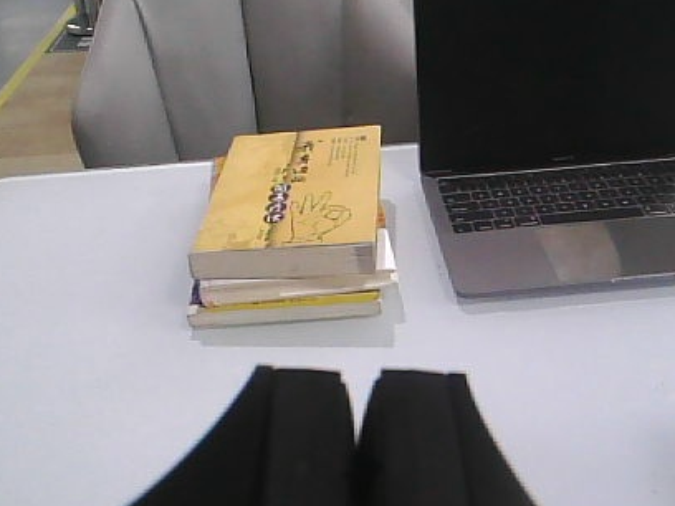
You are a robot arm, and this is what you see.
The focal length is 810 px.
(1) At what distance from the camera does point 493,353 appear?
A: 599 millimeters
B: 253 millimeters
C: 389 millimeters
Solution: A
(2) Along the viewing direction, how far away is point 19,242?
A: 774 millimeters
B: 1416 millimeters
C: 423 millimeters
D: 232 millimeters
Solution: A
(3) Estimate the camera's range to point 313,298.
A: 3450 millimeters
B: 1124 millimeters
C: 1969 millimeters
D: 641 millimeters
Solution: D
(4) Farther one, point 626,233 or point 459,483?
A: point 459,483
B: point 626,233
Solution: B
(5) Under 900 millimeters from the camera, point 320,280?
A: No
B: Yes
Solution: B
